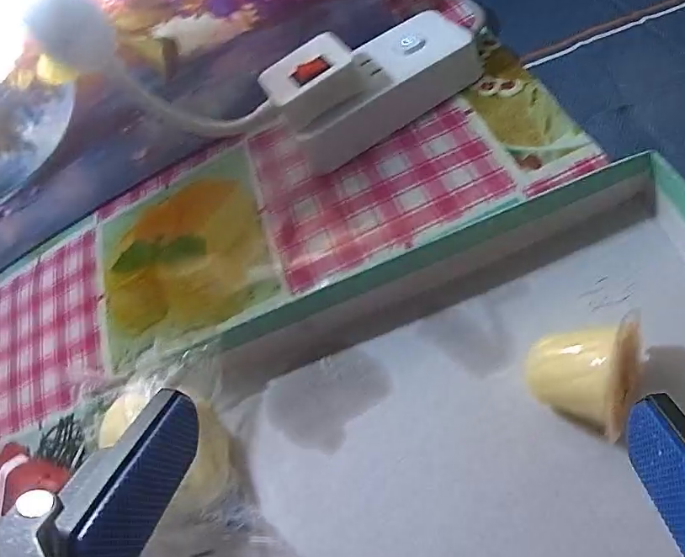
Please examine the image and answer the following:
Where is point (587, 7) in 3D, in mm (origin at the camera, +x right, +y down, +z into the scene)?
(161, -182, 284)

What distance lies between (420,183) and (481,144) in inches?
1.58

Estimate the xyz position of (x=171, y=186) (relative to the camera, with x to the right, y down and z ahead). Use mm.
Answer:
(-114, -59, 325)

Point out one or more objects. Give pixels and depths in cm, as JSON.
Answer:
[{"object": "white power strip", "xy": [374, 79], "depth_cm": 26.5}, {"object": "yellow jelly cup", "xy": [585, 382], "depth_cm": 15.9}]

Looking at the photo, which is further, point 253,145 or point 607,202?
point 253,145

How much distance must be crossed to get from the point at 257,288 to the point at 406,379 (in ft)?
0.307

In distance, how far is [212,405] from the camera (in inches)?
8.56

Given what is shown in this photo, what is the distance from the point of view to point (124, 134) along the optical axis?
12.15 inches

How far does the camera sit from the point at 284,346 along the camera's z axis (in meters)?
0.234

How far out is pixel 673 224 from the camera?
19.9 cm

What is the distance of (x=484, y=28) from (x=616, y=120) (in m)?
0.116

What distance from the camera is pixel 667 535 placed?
0.151 m

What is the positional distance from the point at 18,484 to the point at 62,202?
0.194 m

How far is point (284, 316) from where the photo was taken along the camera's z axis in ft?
0.732

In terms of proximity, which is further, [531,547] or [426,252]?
[426,252]

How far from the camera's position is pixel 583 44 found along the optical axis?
27.0cm

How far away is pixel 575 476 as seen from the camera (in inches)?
6.91

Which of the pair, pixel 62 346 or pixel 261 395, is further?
pixel 62 346
